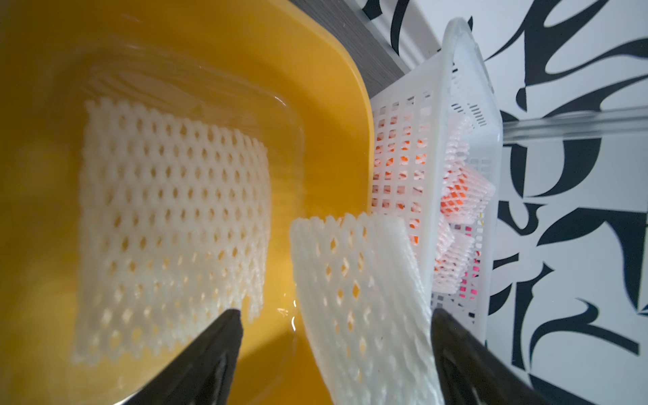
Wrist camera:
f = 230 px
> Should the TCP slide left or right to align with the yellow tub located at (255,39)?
left
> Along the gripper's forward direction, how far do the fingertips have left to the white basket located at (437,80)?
3.8 in
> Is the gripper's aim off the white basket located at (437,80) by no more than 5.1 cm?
no
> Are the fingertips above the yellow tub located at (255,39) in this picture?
no
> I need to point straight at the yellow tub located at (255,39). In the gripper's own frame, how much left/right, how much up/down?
left: 1.5 in and up: 4.0 in
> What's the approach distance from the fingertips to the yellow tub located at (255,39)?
3.0 in
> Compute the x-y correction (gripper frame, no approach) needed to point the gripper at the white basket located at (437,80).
right: 2.7 in and up: 3.3 in
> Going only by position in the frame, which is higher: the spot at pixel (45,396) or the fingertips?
the fingertips
